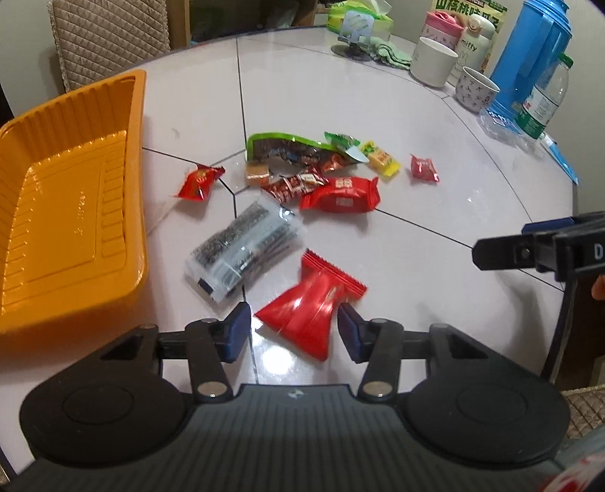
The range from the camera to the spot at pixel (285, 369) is 17.4cm.
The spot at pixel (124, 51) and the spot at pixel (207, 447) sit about 114.7cm from each other.
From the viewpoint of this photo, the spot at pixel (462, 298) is 21.7cm away.
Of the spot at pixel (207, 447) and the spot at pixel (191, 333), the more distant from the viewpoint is the spot at pixel (191, 333).
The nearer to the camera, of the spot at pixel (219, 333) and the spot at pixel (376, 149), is the spot at pixel (219, 333).
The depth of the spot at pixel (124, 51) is 70.6cm.
